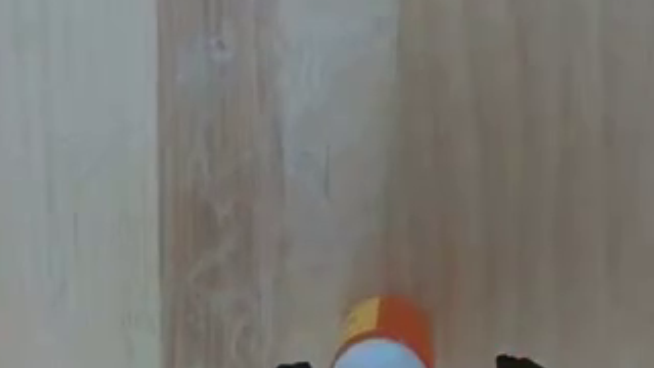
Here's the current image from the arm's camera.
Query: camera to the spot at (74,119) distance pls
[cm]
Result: Depth: 13.6 cm.
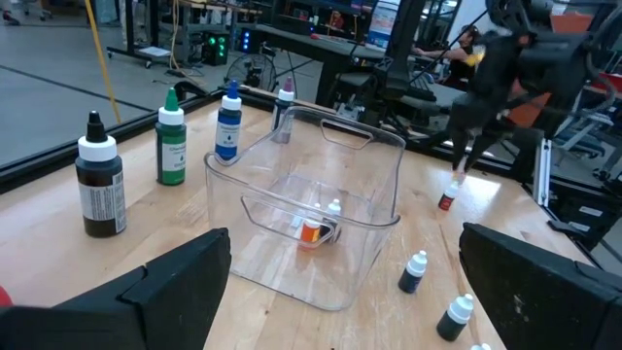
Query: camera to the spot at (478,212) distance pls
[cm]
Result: Depth: 52.0 cm.
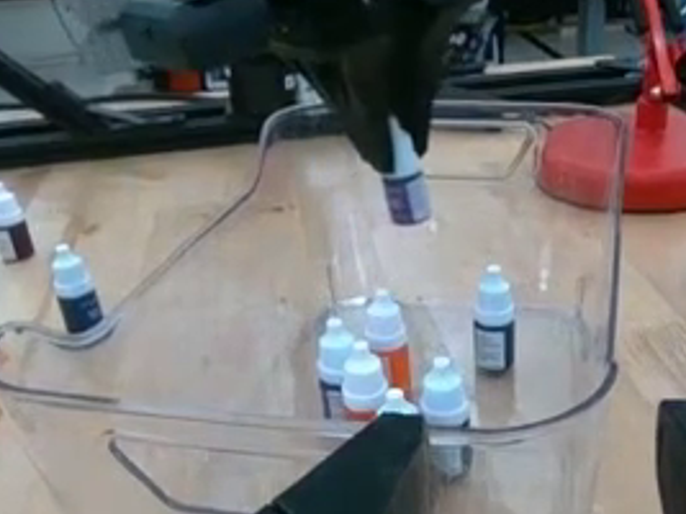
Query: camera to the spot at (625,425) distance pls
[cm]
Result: Depth: 33.6 cm.
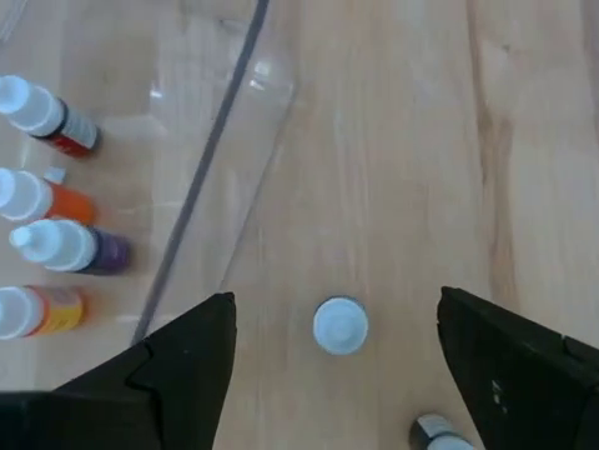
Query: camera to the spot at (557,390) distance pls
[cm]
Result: Depth: 6.3 cm.
